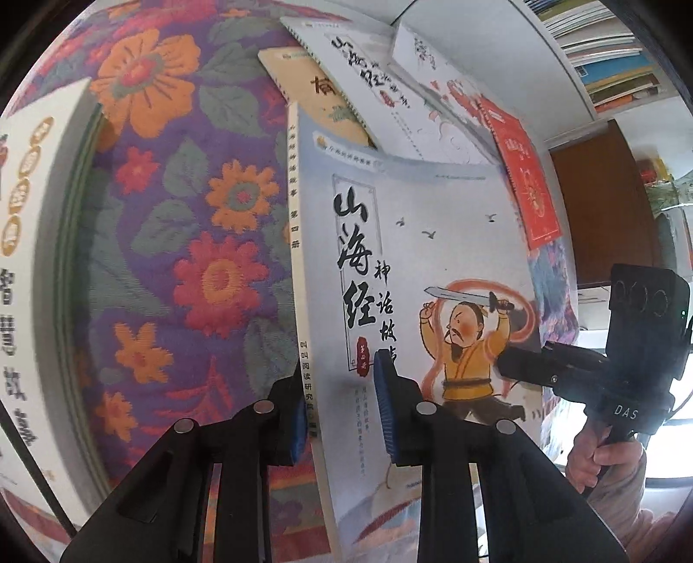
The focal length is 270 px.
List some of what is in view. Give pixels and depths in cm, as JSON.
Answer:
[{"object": "red-orange book", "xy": [528, 182], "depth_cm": 29.8}, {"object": "tan book", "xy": [316, 95], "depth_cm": 14.8}, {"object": "sword", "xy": [462, 296], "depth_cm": 15.5}]

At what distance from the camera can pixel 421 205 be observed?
164mm

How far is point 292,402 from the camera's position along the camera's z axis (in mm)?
81

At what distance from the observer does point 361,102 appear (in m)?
0.16

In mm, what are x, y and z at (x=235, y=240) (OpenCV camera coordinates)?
(-53, -24, 123)

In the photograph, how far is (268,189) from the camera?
13.3 centimetres

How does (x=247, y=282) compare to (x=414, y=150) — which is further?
(x=414, y=150)

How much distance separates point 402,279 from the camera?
0.14m

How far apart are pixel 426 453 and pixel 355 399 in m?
0.06

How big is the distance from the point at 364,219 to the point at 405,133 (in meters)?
0.10

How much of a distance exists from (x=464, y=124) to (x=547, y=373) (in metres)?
0.24

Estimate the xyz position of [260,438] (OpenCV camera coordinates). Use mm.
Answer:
(-23, 42, 64)

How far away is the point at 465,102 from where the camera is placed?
237 mm

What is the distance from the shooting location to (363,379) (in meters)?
0.12

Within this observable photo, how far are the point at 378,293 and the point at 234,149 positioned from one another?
11.4cm

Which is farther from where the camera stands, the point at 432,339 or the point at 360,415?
the point at 432,339

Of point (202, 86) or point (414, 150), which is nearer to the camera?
point (202, 86)

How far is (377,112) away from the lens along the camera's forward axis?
0.17m
